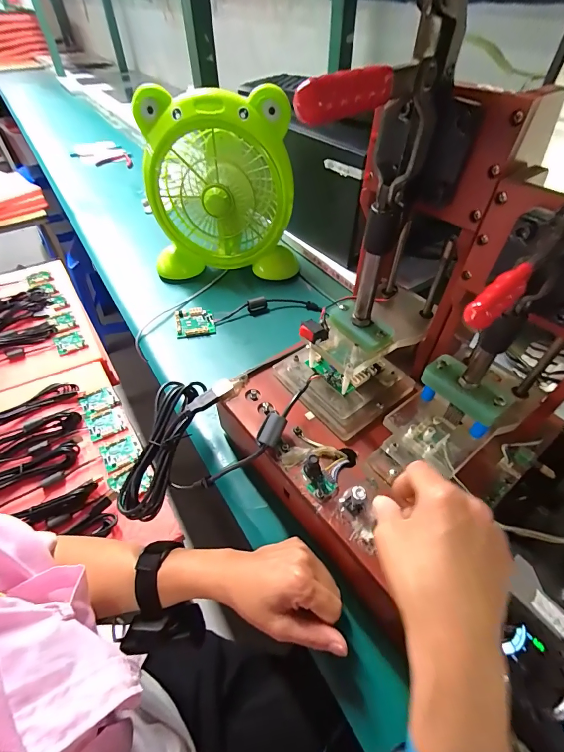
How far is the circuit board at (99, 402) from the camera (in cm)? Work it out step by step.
Endpoints: (81, 409), (116, 395)
Actual size ≈ 7.2 cm
Size in the image = sqrt((116 - 81)^2 + (409 - 395)^2) = 38 px
Focal length ≈ 350 px
Depth = focal length * actual size / size in the image = 350 * 7.2 / 38 = 66.3 cm
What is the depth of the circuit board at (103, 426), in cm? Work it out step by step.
Endpoints: (88, 431), (124, 417)
Actual size ≈ 7.1 cm
Size in the image = sqrt((124 - 88)^2 + (431 - 417)^2) = 39 px
Depth = focal length * actual size / size in the image = 350 * 7.1 / 39 = 63.7 cm
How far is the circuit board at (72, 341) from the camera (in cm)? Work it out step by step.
Endpoints: (55, 347), (84, 338)
Actual size ≈ 6.6 cm
Size in the image = sqrt((84 - 55)^2 + (347 - 338)^2) = 30 px
Depth = focal length * actual size / size in the image = 350 * 6.6 / 30 = 77.0 cm
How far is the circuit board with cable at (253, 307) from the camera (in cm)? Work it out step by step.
Endpoints: (175, 326), (316, 304)
Actual size ≈ 23.1 cm
Size in the image = sqrt((316 - 175)^2 + (326 - 304)^2) = 143 px
Depth = focal length * actual size / size in the image = 350 * 23.1 / 143 = 56.5 cm
